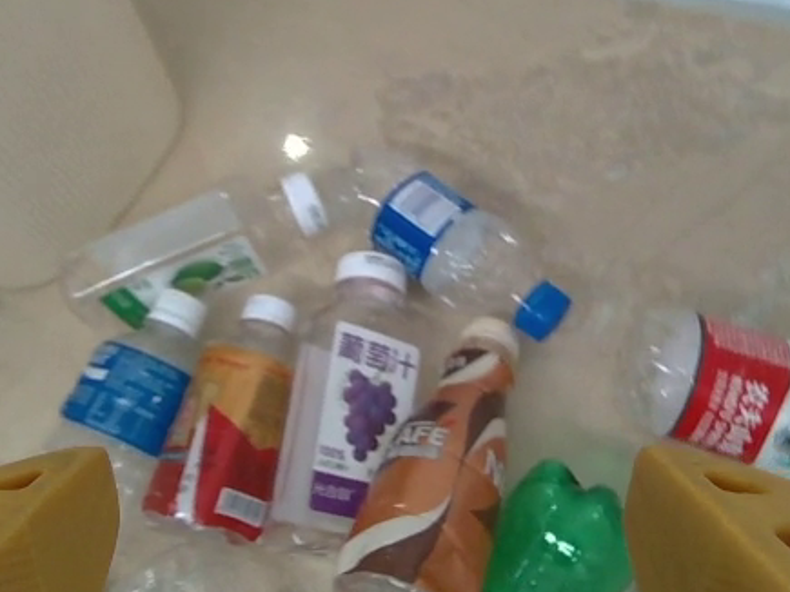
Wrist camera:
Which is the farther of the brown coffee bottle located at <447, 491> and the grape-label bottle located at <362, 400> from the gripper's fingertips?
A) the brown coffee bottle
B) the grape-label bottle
B
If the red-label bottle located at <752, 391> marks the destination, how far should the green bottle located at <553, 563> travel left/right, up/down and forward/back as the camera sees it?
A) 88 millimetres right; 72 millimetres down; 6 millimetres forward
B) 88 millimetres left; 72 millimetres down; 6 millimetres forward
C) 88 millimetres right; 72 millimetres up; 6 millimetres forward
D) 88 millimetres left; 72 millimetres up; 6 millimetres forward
C
